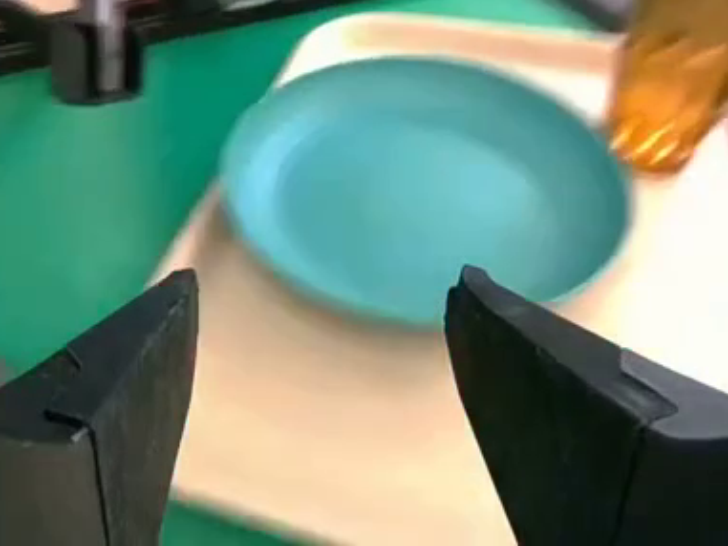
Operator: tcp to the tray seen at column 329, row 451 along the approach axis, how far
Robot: approx. 13.6 centimeters
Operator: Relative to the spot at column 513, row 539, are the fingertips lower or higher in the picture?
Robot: higher
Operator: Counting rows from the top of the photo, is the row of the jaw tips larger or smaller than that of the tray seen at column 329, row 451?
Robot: smaller
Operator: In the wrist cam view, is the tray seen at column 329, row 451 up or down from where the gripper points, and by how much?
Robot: 15.9 centimeters down
